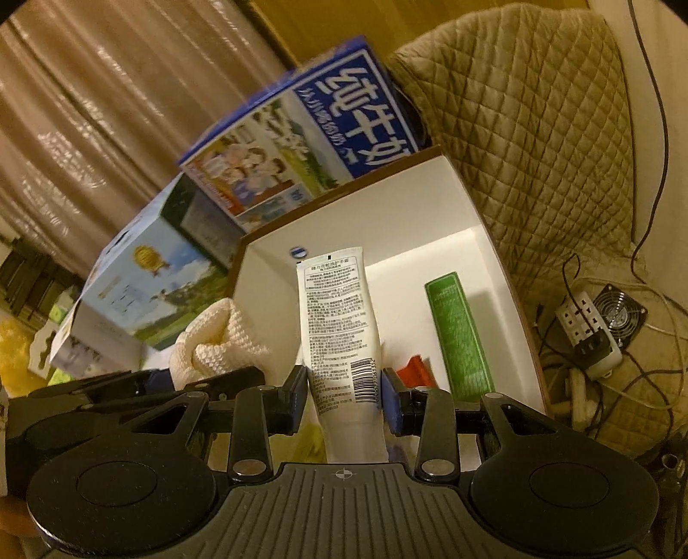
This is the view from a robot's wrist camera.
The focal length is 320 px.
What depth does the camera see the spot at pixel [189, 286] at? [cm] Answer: 44.0 cm
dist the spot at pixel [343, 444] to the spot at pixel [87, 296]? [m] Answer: 0.536 m
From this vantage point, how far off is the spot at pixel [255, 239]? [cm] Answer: 35.5 cm
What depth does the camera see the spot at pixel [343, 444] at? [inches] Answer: 5.0 in
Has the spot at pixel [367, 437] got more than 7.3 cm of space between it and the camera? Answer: yes
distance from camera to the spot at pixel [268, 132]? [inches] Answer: 12.8 in
